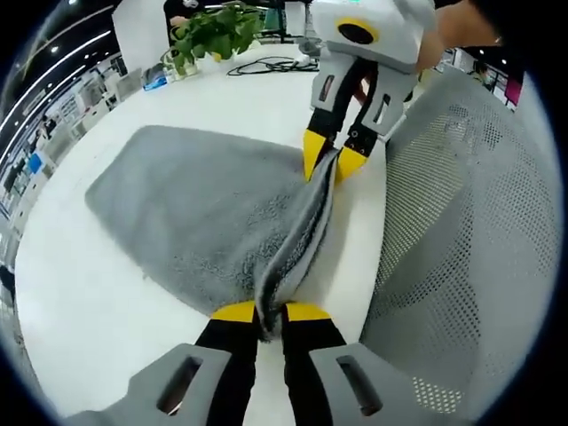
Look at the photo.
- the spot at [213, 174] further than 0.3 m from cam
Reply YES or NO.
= NO
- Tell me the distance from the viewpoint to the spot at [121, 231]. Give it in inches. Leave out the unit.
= 6.1
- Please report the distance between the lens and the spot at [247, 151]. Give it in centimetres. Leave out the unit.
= 21.0
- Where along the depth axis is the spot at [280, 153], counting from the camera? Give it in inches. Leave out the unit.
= 8.1
